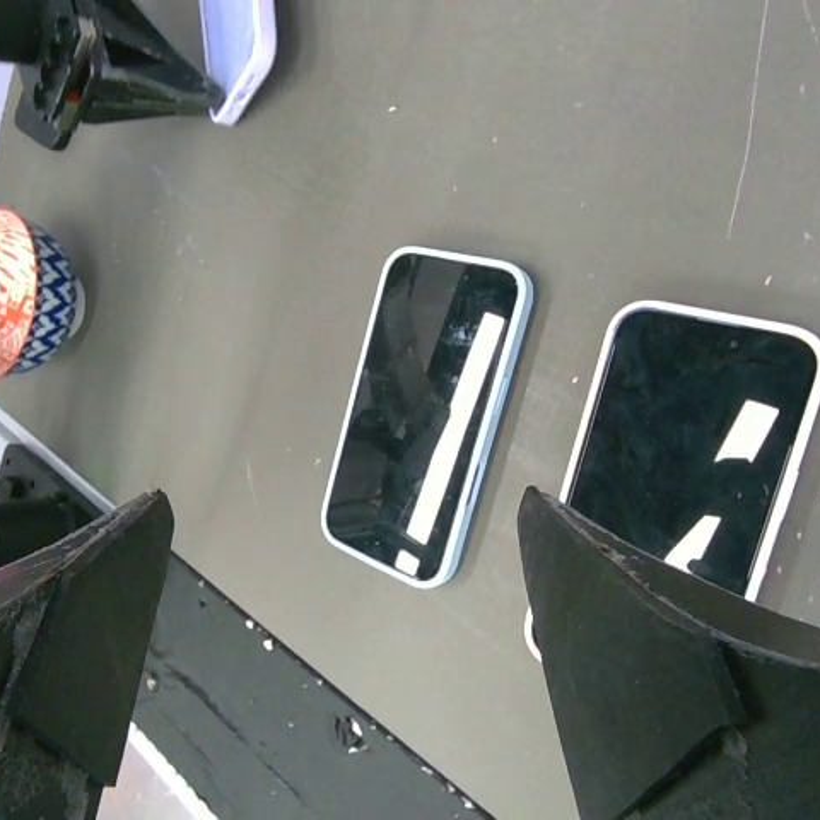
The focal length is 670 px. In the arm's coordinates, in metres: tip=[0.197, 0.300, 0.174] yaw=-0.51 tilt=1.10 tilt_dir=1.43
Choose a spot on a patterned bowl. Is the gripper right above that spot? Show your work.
Patterned bowl: pixel (17, 299)
Going straight down, the gripper lands at: (573, 497)
Error right in the image ~ -0.356 m
Error up in the image ~ 0.130 m
Image right, in the arm's axes = (cos(yaw), sin(yaw)) = (cos(-0.51), sin(-0.51)) = (0.873, -0.488)
Image up, in the arm's axes = (-sin(yaw), cos(yaw)) = (0.488, 0.873)
Move = error right * image right + error up * image up = -0.356 * (0.873, -0.488) + 0.130 * (0.488, 0.873) = (-0.247, 0.287) m
Target = tip + move = (0.197, 0.300) + (-0.247, 0.287) = (-0.050, 0.587) m
Distance to move = sqrt((-0.247)**2 + 0.287**2) = 0.379 m
Lined up (within 0.02 m)? 0.379 >= 0.02, so no
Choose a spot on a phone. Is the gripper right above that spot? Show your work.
Phone: pixel (451, 311)
Going straight down, the gripper lands at: (573, 497)
Error right in the image ~ -0.048 m
Error up in the image ~ 0.083 m
Image right, in the arm's axes = (cos(yaw), sin(yaw)) = (cos(-0.51), sin(-0.51)) = (0.873, -0.488)
Image up, in the arm's axes = (-sin(yaw), cos(yaw)) = (0.488, 0.873)
Move = error right * image right + error up * image up = -0.048 * (0.873, -0.488) + 0.083 * (0.488, 0.873) = (-0.001, 0.096) m
Target = tip + move = (0.197, 0.300) + (-0.001, 0.096) = (0.196, 0.396) m
Distance to move = sqrt((-0.001)**2 + 0.096**2) = 0.096 m
Lined up (within 0.02 m)? 0.096 >= 0.02, so no
